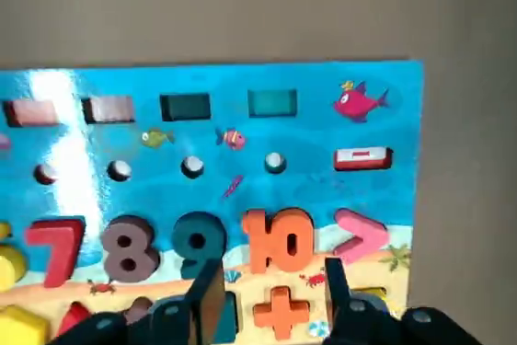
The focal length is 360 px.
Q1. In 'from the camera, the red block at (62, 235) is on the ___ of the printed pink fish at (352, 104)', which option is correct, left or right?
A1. left

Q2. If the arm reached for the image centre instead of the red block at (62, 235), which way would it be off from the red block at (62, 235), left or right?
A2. right

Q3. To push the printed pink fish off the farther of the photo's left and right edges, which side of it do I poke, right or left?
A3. right

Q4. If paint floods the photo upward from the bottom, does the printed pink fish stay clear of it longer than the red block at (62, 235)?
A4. yes

